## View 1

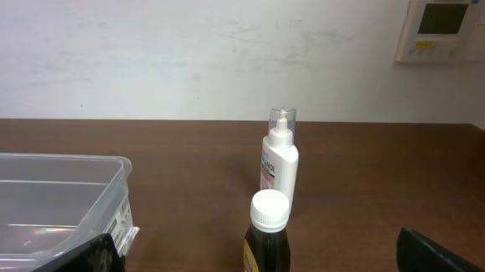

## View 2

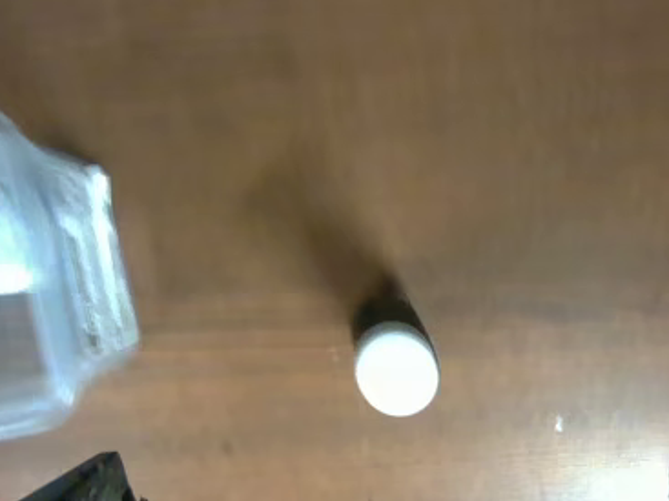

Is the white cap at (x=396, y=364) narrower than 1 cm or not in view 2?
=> No
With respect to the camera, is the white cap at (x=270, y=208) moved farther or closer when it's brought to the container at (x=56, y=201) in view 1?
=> farther
